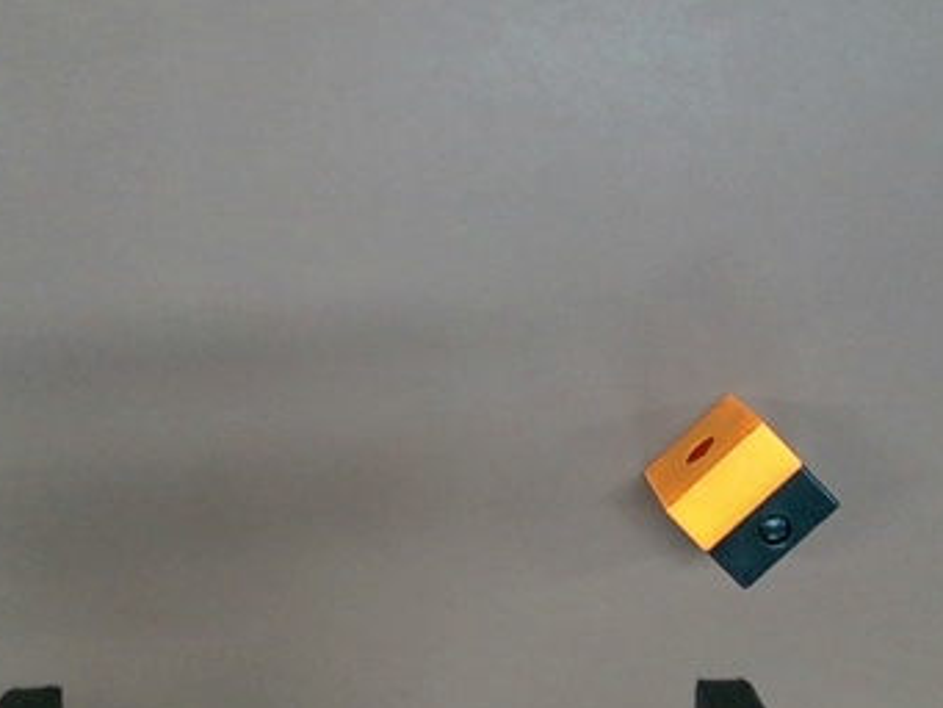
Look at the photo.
Can you see the orange block? Return a boolean.
True
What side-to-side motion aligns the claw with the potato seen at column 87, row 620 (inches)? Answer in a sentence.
This photo doesn't show any potato.
